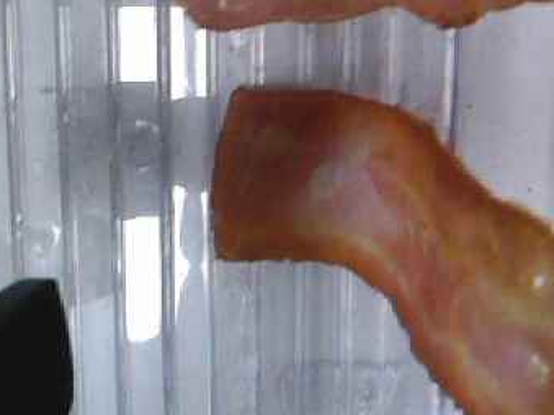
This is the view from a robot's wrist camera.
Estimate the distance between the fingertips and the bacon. The straight-line distance between the gripper tips and the bacon is 0.044 meters.
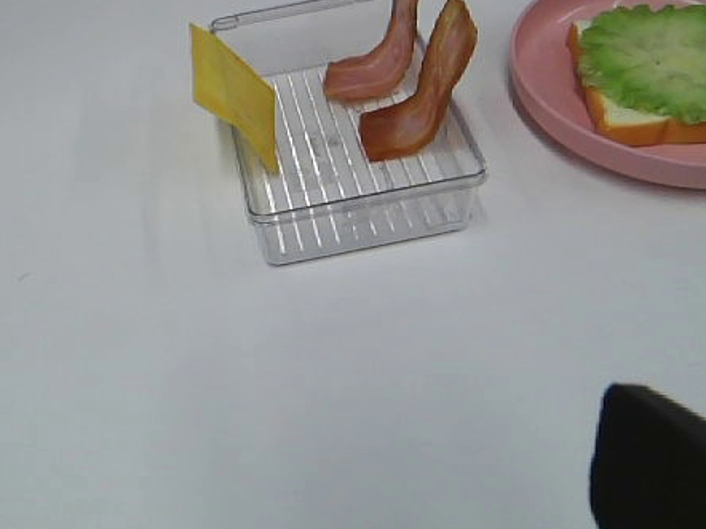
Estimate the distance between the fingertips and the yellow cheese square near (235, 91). The straight-line distance between the gripper tips and the yellow cheese square near (235, 91) is 0.387 meters.
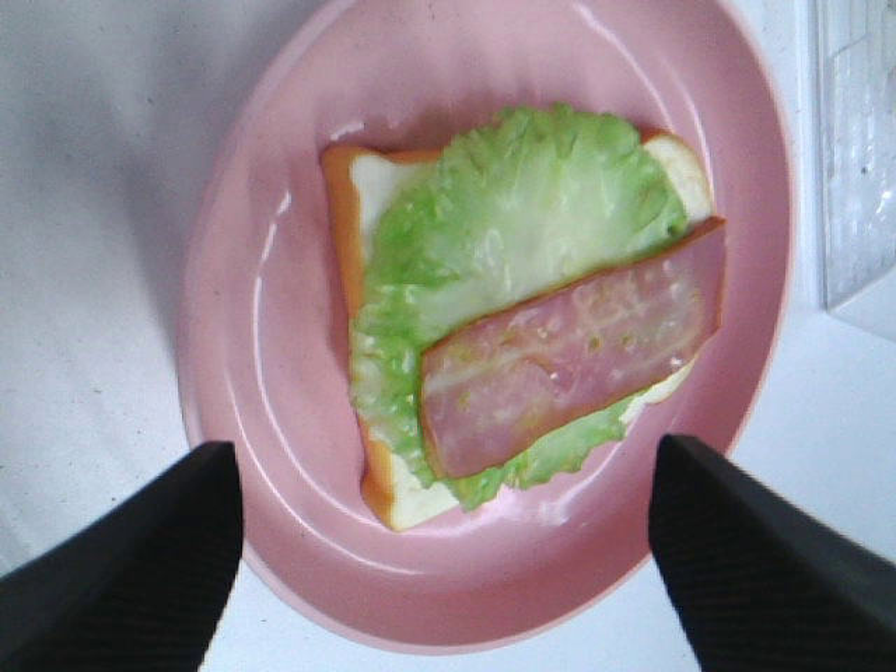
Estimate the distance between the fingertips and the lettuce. The straight-line distance between the gripper tips and the lettuce is 0.089 meters.
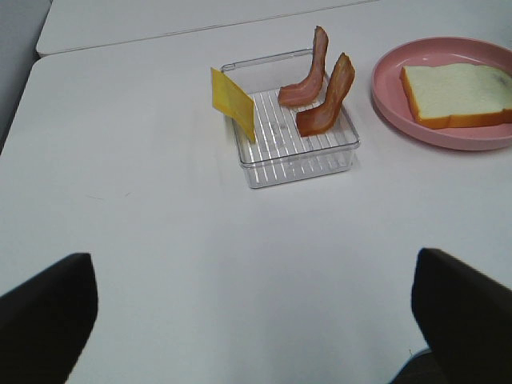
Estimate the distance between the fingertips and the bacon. The straight-line distance between the gripper tips and the bacon is 0.442 meters.
